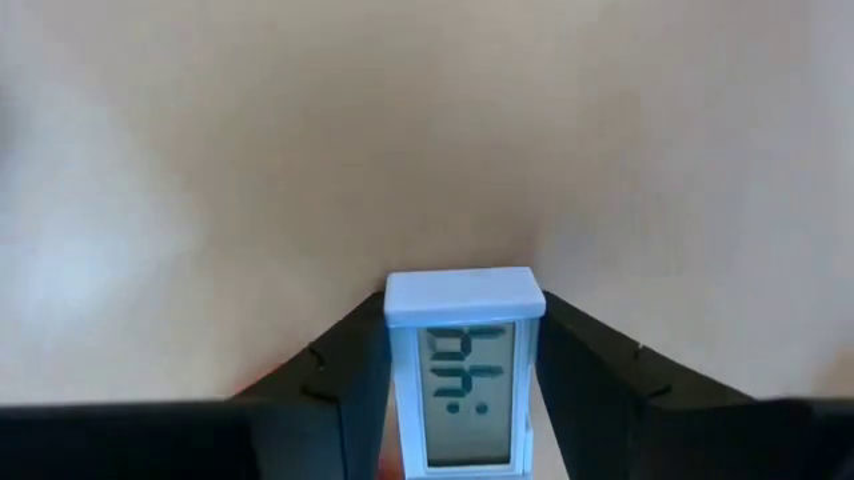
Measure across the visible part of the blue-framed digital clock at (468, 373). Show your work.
True span ≈ 3.1 cm
Opposite edges: (394, 373), (530, 373)
Span in pixels = 530 − 394 = 136 px
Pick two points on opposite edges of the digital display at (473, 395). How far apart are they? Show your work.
True span ≈ 2.0 cm
Opposite edges: (424, 398), (512, 393)
Span in pixels = √((512 − 424)² + (398 − 393)²) = 88 px
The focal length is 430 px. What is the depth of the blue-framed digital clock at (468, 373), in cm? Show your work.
Depth = focal length × true span ÷ span in pixels = 430 × 3.1 ÷ 136 = 9.8 cm
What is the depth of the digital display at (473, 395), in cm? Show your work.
Depth = focal length × true span ÷ span in pixels = 430 × 2.0 ÷ 88 = 9.8 cm
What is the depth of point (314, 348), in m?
0.07
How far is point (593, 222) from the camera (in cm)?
10.8
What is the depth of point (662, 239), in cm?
11.2
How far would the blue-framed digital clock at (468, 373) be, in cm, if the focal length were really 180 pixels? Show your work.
Depth = focal length × true span ÷ span in pixels = 180 × 3.1 ÷ 136 = 4.1 cm
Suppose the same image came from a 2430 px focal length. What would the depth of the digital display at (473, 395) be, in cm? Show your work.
Depth = focal length × true span ÷ span in pixels = 2430 × 2.0 ÷ 88 = 55.2 cm
